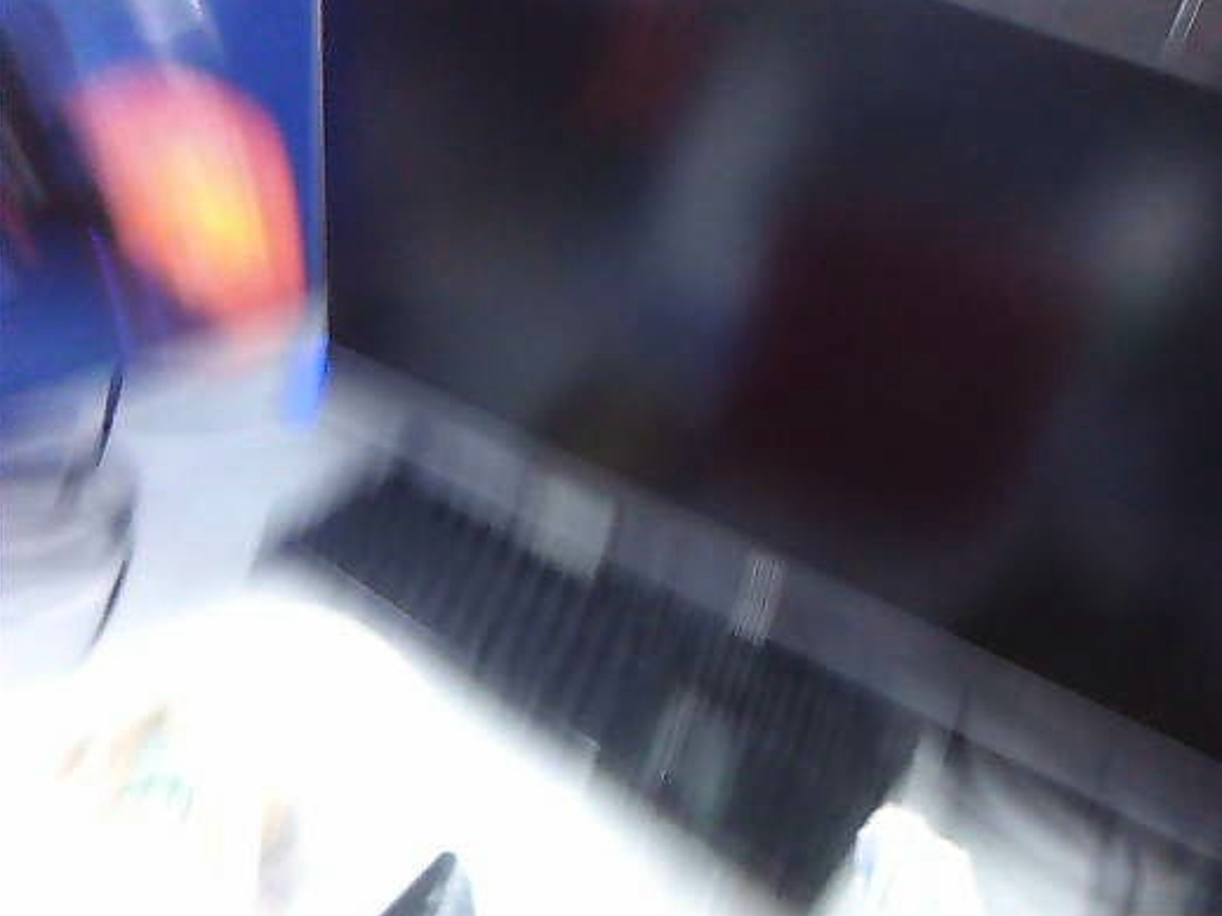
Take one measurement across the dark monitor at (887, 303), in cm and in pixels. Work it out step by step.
Real size: about 28.2 cm
Edges: (800, 558), (985, 19)
Size in pixels = sqrt((985 - 800)^2 + (558 - 19)^2) = 570 px
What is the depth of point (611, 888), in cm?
59.5
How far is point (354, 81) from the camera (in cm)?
55.0
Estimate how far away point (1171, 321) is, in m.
0.446
